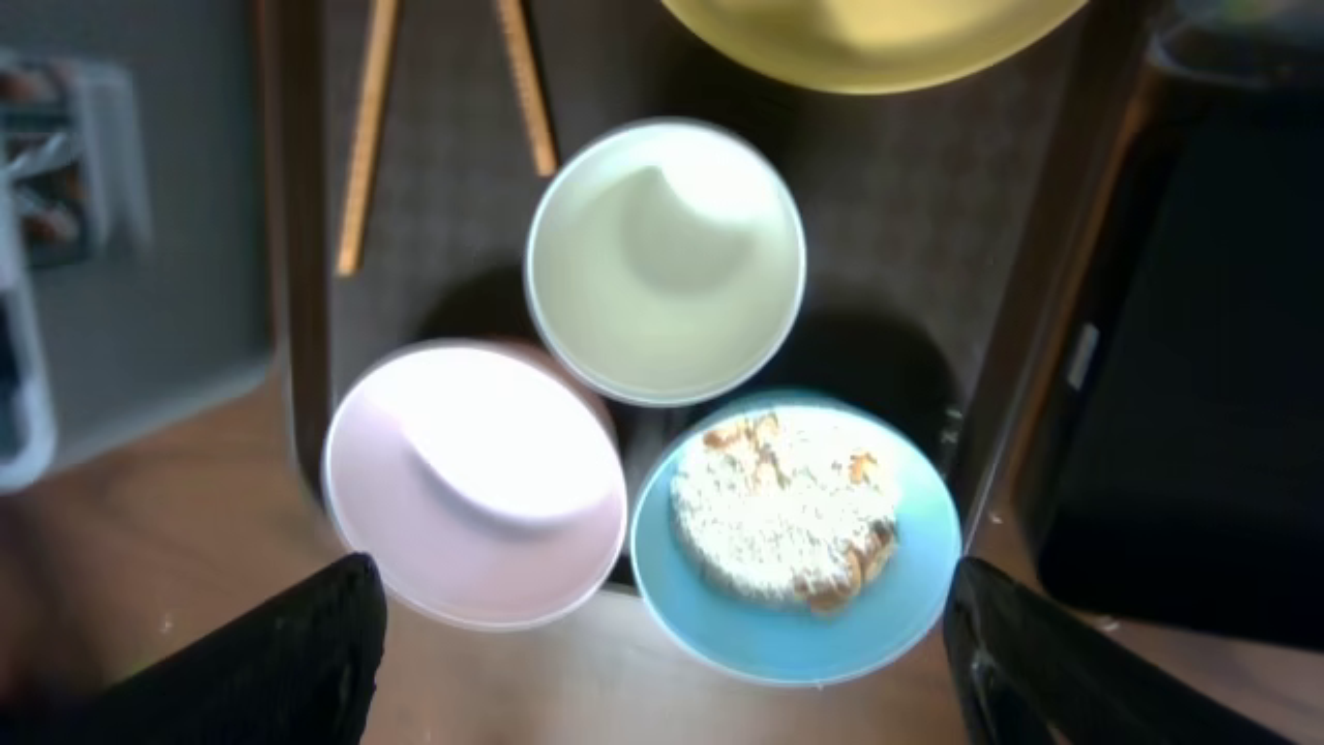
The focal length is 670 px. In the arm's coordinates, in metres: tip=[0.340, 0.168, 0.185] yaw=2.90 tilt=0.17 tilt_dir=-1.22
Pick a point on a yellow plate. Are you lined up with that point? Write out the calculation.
Yellow plate: pixel (830, 44)
Where the gripper would land: (693, 387)
Error right in the image ≈ 0.041 m
Error up in the image ≈ 0.104 m
Image right, in the arm's axes = (cos(yaw), sin(yaw)) = (cos(2.90), sin(2.90)) = (-0.971, 0.239)
Image up, in the arm's axes = (-sin(yaw), cos(yaw)) = (-0.239, -0.971)
Move = error right × image right + error up × image up = 0.041 × (-0.971, 0.239) + 0.104 × (-0.239, -0.971) = (-0.065, -0.091) m
New position = tip + move = (0.340, 0.168) + (-0.065, -0.091) = (0.275, 0.077) m
Length of the move = √((-0.065)² + (-0.091)²) = 0.112 m
Lined up (within 0.02 m)? 0.112 ≥ 0.02, so no
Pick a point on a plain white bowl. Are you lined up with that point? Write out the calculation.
Plain white bowl: pixel (665, 257)
Where the gripper would land: (693, 387)
Error right in the image ≈ -0.015 m
Error up in the image ≈ 0.029 m
Image right, in the arm's axes = (cos(yaw), sin(yaw)) = (cos(2.90), sin(2.90)) = (-0.971, 0.239)
Image up, in the arm's axes = (-sin(yaw), cos(yaw)) = (-0.239, -0.971)
Move = error right × image right + error up × image up = -0.015 × (-0.971, 0.239) + 0.029 × (-0.239, -0.971) = (0.008, -0.032) m
New position = tip + move = (0.340, 0.168) + (0.008, -0.032) = (0.348, 0.136) m
Length of the move = √(0.008² + (-0.032)²) = 0.033 m
Lined up (within 0.02 m)? 0.033 ≥ 0.02, so no
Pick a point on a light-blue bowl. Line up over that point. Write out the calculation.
Light-blue bowl: pixel (778, 648)
Where the gripper would land: (693, 387)
Error right in the image ≈ 0.035 m
Error up in the image ≈ -0.128 m
Image right, in the arm's axes = (cos(yaw), sin(yaw)) = (cos(2.90), sin(2.90)) = (-0.971, 0.239)
Image up, in the arm's axes = (-sin(yaw), cos(yaw)) = (-0.239, -0.971)
Move = error right × image right + error up × image up = 0.035 × (-0.971, 0.239) + (-0.128) × (-0.239, -0.971) = (-0.003, 0.133) m
New position = tip + move = (0.340, 0.168) + (-0.003, 0.133) = (0.337, 0.301) m
Length of the move = √((-0.003)² + 0.133²) = 0.133 m
Already lined up (within 0.02 m)? 0.133 ≥ 0.02, so no
